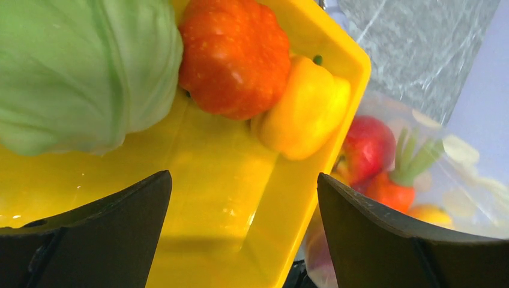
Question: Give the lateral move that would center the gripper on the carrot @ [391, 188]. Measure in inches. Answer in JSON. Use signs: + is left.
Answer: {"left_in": -5.6}

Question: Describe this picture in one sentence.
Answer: A two-fingered gripper is over a yellow bin holding what look like a toy cabbage, an orange-red pumpkin or tomato and a yellow pepper, with more toy produce in a clear container beside it.

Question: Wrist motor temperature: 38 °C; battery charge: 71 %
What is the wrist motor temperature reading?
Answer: 38 °C

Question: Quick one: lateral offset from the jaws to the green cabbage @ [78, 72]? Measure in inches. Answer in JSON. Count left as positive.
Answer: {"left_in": 2.3}

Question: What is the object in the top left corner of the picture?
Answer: A green cabbage, likely a toy

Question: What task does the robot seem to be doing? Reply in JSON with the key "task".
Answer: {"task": "moving toy produce between containers"}

